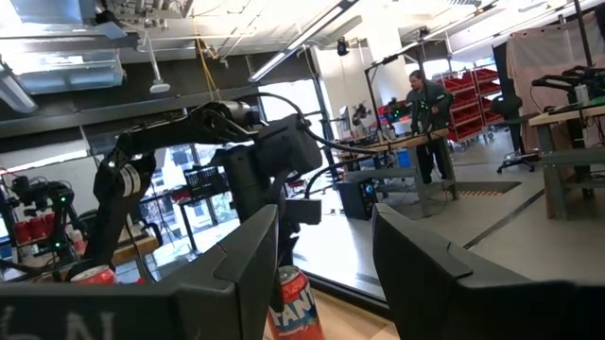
(1) How far ahead of the fingertips, along the approach axis, is the can located at (295, 324)?
[1] 28.0 centimeters
[2] 18.8 centimeters
Solution: 2
(2) In camera terms, does the TCP go up or down to point at the can located at (295, 324)?
[1] down
[2] up
Solution: 1
(3) For alignment with the can located at (295, 324), what lateral step should the arm take?
Solution: 1.8 centimeters left.
